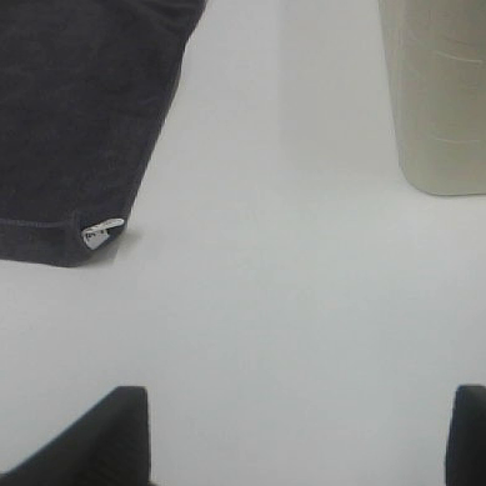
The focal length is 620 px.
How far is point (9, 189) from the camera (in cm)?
48.1
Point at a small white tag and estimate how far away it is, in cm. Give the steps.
Location: (95, 234)
Endpoints: (85, 241), (120, 219)
Span in the image = √((120 − 85)² + (241 − 219)²) = 41 px
True span ≈ 2.9 cm
Depth = focal length × true span / span in the image = 620 × 2.9 / 41 = 43.9 cm
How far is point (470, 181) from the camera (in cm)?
43.9
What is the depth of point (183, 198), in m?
0.472
